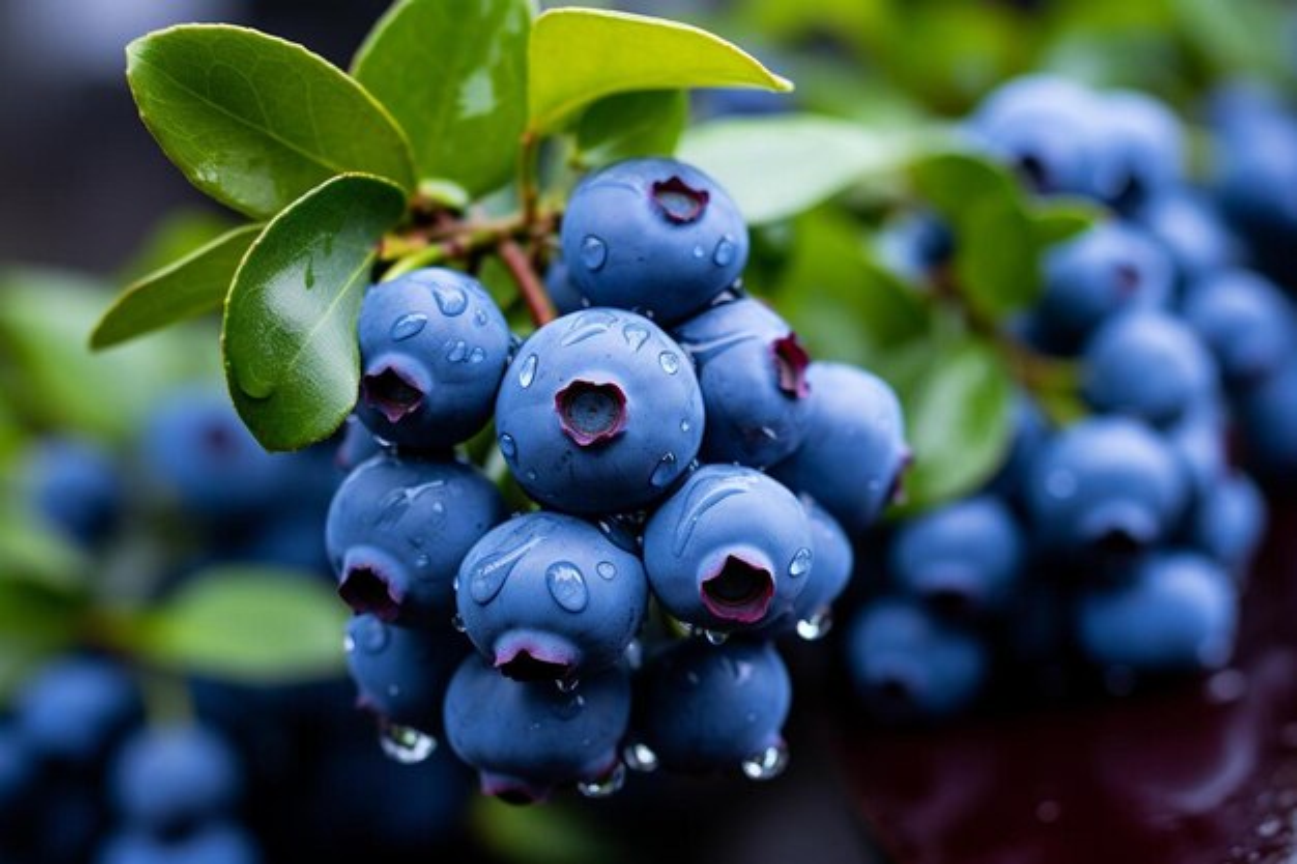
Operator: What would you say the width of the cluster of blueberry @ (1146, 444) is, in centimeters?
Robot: 4.4 centimeters or so.
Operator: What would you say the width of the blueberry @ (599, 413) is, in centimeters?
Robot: 1.5 centimeters or so.
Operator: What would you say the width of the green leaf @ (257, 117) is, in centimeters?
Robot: 1.3 centimeters or so.
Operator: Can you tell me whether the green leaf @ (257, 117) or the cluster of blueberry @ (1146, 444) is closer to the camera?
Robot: That would be the green leaf.
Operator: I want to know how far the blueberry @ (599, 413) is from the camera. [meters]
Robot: The camera is 0.173 meters from the blueberry @ (599, 413).
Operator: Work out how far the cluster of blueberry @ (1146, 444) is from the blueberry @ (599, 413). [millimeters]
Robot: The distance is about 77 millimeters.
